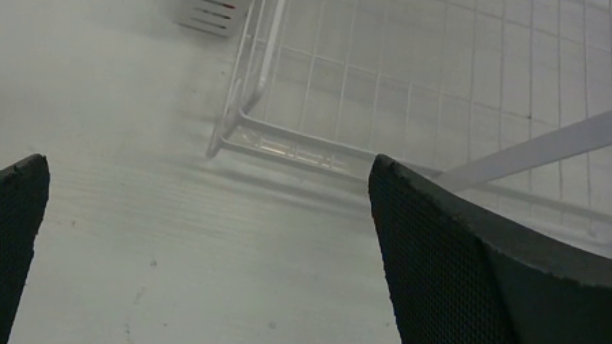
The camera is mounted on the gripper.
Is the rack at <454, 33> leftwards compared to the claw? Answer: nope
How far ahead of the fingertips is the rack at <454, 33>, measured along the gripper's pointing direction? Measure in millimetres. Answer: 286 millimetres
